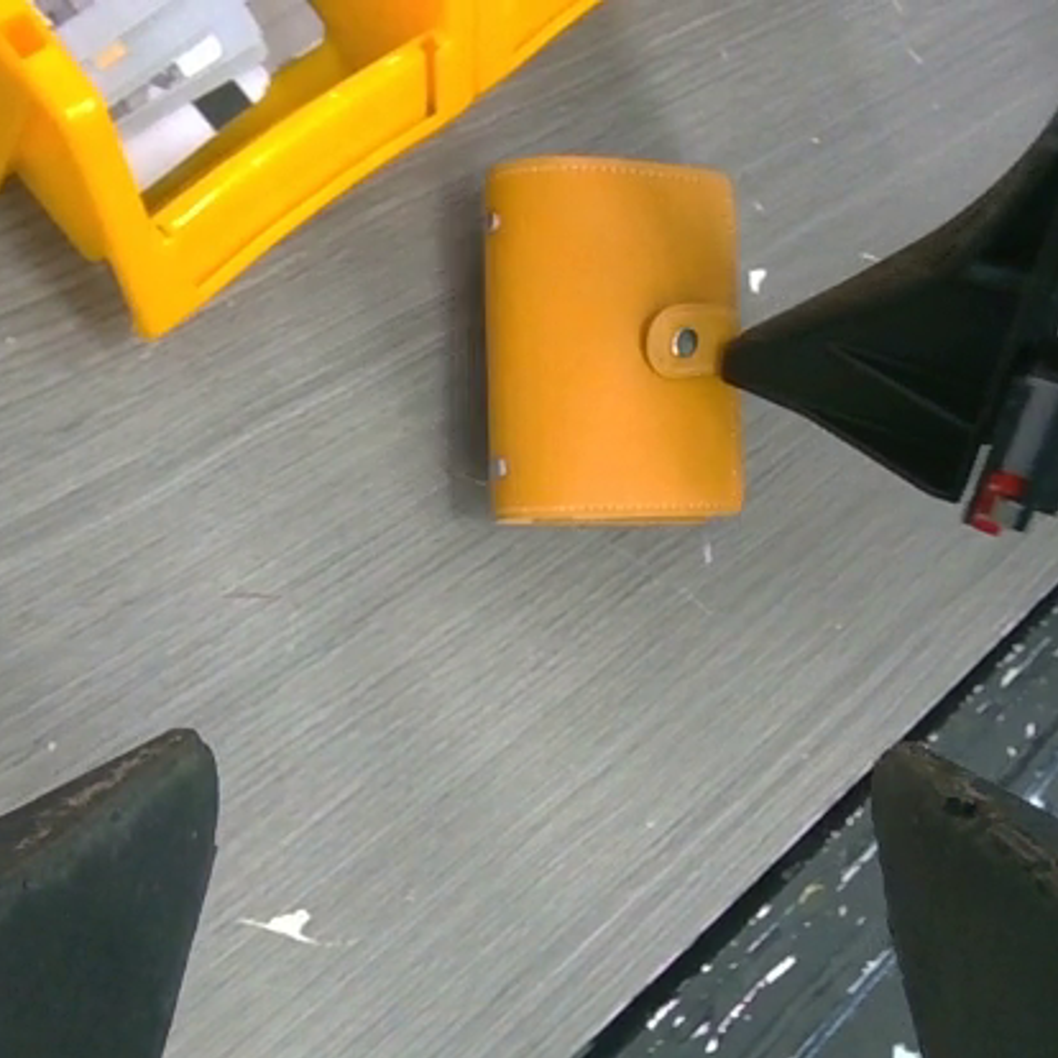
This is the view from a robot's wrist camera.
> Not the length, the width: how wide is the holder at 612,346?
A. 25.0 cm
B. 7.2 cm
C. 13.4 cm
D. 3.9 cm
B.
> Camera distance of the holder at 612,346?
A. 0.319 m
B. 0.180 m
A.
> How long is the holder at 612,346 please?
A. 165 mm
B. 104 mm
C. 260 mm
B.
